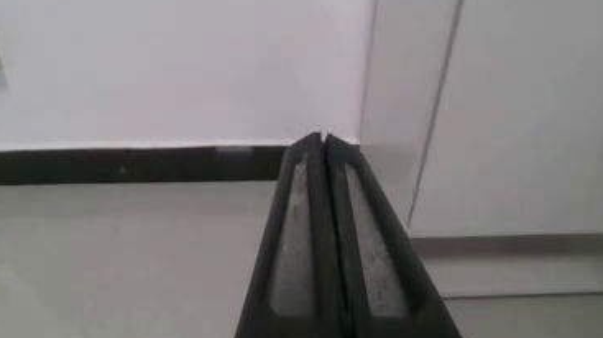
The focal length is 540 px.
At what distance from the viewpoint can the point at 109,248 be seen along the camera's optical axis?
2.206ft

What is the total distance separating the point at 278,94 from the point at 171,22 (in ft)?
0.537

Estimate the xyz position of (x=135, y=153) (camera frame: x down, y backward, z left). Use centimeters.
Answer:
(-2.1, -72.1, 23.0)

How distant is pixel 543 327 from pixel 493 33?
1.296 ft

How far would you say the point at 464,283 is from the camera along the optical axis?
2.169 ft

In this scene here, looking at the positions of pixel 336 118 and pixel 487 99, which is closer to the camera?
pixel 487 99

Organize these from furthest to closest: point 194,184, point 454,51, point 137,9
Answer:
point 194,184
point 137,9
point 454,51

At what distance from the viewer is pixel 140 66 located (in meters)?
0.653

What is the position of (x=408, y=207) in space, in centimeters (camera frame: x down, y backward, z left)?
(4.0, -54.4, -10.6)

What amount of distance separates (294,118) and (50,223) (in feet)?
1.171

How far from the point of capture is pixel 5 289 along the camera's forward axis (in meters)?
0.619

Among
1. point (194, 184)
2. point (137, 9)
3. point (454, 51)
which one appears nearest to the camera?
point (454, 51)

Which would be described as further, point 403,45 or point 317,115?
point 317,115

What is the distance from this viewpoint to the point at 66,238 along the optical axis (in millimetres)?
677

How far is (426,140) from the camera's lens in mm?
487

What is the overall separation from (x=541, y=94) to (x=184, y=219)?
1.516 feet

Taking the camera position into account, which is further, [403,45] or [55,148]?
[55,148]

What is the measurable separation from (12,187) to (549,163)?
68.1 centimetres

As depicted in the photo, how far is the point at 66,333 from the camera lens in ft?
1.921

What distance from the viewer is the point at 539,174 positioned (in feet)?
1.741

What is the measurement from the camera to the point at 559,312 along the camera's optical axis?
662 millimetres

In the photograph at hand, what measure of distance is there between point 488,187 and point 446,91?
136 mm

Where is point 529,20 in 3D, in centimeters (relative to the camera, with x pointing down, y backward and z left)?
(-11.5, -41.9, -17.6)
